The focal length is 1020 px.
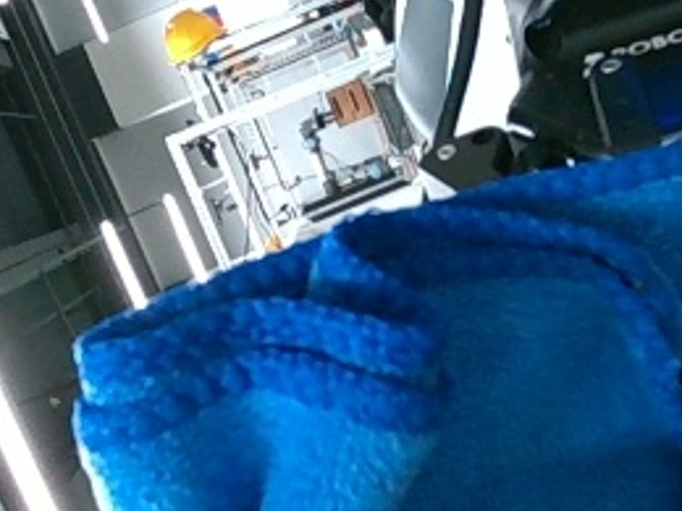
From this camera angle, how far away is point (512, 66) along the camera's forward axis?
0.25 metres

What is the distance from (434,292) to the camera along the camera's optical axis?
12.9cm

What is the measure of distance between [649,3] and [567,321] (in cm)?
12.0

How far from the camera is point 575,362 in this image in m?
0.13

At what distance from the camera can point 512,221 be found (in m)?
0.13

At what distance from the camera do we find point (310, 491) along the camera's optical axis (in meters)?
0.11

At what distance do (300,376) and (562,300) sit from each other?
0.125 ft

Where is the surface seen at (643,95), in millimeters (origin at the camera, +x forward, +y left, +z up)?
(222, -65, 35)

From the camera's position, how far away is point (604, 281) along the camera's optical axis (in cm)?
13.0

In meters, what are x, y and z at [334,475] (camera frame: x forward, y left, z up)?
(0.111, 0.001, -0.024)

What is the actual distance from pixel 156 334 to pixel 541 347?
5.0 centimetres

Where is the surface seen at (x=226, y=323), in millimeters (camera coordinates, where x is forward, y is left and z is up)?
(116, 13, -8)

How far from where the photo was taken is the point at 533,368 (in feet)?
0.43

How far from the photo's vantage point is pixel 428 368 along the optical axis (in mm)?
113

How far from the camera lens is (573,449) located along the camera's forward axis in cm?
13.5

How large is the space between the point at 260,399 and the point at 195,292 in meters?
0.02
